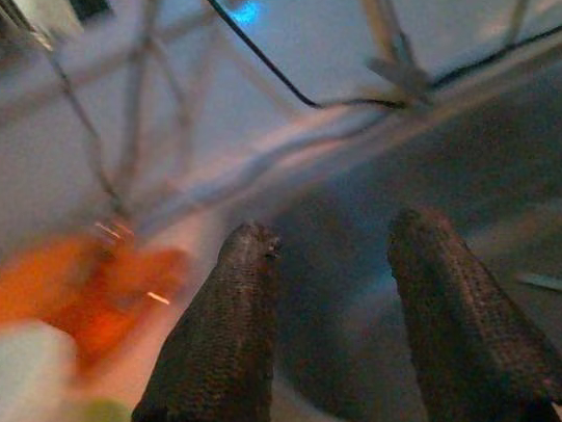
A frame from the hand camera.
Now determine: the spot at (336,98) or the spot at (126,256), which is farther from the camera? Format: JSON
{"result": "spot at (336,98)"}

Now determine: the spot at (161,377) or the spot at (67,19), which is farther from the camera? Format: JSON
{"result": "spot at (67,19)"}

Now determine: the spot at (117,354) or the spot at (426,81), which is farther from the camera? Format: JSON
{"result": "spot at (426,81)"}

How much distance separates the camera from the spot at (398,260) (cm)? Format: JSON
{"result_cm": 9}

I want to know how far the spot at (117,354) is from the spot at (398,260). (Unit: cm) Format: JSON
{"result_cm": 26}

